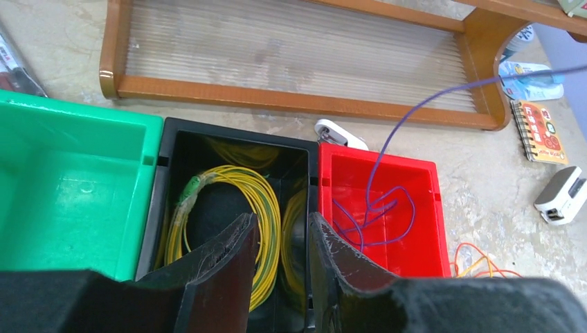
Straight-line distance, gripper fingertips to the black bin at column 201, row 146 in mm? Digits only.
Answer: 120
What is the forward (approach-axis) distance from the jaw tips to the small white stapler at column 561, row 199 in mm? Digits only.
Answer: 159
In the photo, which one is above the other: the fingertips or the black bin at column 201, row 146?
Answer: the black bin at column 201, row 146
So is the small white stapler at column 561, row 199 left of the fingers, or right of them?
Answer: right
